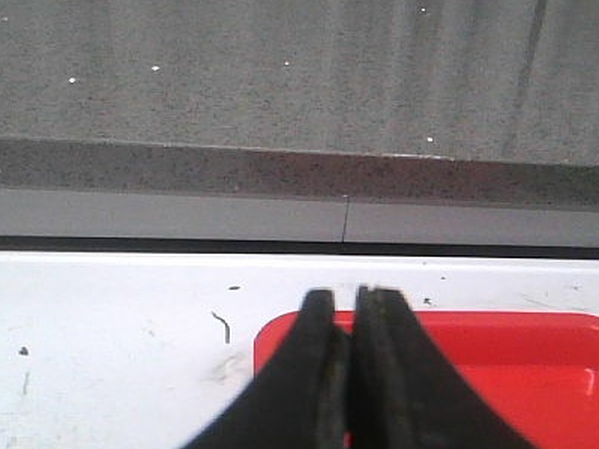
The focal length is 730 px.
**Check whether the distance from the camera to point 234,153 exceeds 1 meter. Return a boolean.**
false

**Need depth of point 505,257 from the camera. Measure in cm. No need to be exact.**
62 centimeters

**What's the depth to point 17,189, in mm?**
565 millimeters

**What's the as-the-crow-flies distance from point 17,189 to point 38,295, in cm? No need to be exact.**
8 centimeters

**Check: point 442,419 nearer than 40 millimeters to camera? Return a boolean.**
false

